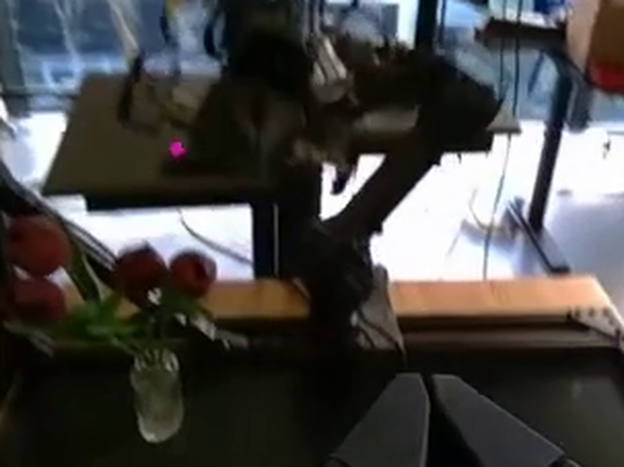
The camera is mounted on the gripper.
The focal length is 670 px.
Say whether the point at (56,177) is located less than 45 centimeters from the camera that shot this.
No.

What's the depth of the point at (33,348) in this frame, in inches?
30.5 inches.

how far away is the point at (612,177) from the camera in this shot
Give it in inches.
137.9 inches.

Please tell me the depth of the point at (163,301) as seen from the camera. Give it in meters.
0.481 meters.

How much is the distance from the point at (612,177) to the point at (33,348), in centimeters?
337.0 centimeters.

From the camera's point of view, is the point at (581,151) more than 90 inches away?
Yes.

